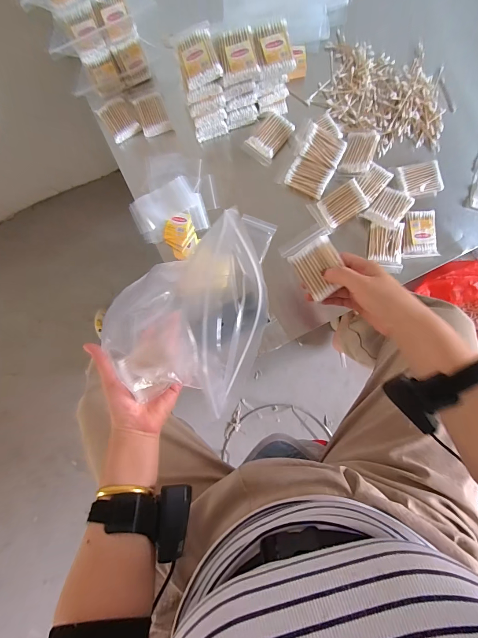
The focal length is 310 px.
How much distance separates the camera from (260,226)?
1.811 feet

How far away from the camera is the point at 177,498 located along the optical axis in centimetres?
34.4

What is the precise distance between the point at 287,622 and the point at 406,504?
0.29 m

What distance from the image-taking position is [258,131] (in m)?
0.57

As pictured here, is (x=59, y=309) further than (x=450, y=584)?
Yes

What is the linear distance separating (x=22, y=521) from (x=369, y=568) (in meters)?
1.12

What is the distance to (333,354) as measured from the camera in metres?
0.96

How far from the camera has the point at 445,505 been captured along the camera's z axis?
38.5cm

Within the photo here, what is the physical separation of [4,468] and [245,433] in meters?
0.75

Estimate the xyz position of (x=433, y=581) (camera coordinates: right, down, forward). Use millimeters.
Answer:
(109, 147, 177)

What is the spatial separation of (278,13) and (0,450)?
1319mm

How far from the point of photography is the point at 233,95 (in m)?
0.52

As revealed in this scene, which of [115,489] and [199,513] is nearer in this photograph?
[115,489]

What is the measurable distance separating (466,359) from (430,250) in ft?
0.98

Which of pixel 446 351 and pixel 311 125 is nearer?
pixel 446 351

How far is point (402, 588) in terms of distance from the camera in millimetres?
175

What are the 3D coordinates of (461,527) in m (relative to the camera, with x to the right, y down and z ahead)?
(0.271, 0.253, 0.382)

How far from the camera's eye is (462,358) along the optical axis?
31.2cm

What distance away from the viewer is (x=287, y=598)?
182mm

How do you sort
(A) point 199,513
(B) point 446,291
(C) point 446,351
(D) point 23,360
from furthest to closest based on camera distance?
(D) point 23,360
(B) point 446,291
(A) point 199,513
(C) point 446,351

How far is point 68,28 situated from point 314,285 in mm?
540

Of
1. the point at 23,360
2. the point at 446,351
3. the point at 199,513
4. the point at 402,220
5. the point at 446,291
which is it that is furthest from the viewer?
the point at 23,360

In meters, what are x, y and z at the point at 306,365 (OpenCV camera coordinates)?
(0.201, 0.140, 0.942)
